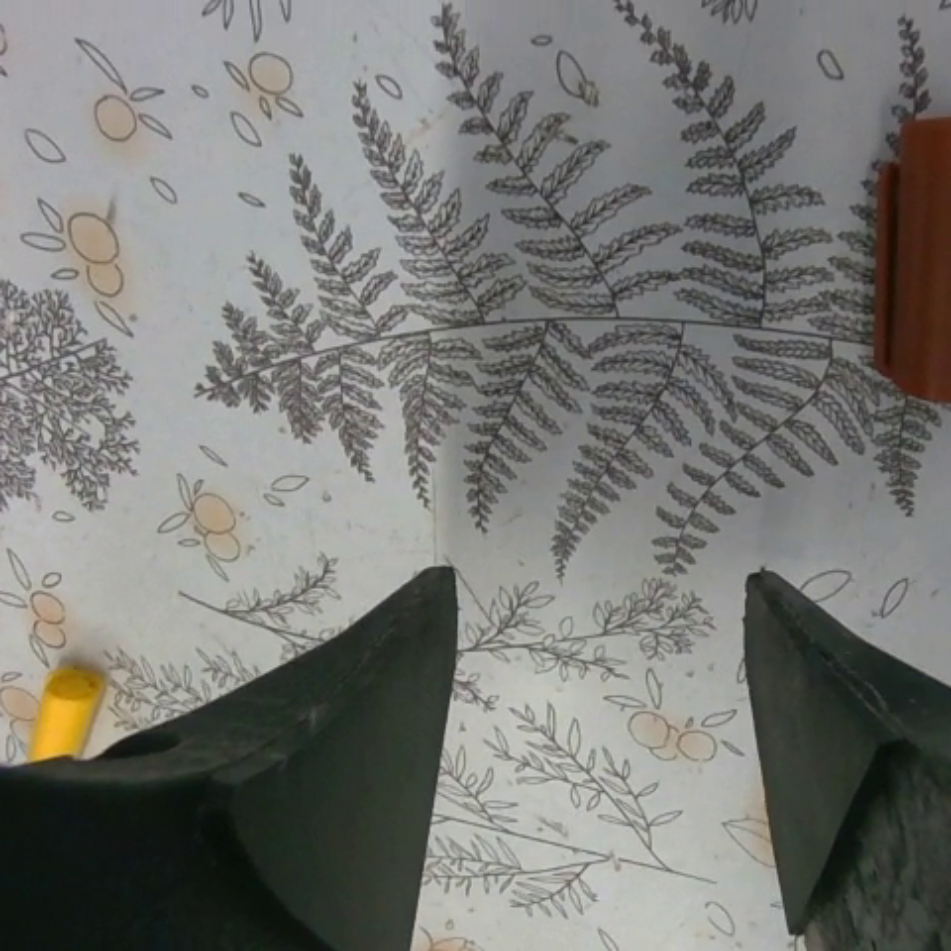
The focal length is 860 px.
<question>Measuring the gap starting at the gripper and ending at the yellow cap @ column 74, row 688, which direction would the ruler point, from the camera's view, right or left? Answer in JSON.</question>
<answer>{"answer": "left"}</answer>
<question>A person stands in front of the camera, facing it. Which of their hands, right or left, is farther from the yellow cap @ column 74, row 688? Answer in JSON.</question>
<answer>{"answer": "left"}</answer>
